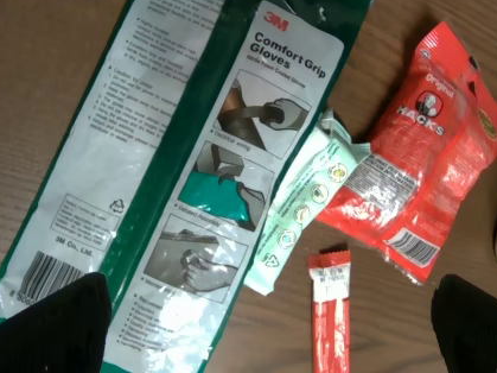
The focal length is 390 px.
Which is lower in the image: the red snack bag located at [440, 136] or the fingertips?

The fingertips

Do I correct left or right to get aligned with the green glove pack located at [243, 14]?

Left

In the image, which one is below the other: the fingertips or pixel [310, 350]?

Pixel [310, 350]

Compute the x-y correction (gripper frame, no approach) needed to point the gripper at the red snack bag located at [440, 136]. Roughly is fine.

Right by 118 millimeters; down by 28 millimeters

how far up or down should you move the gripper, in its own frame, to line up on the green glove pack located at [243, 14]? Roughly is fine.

Up by 48 millimeters

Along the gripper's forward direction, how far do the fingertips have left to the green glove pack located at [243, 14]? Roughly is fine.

177 millimeters

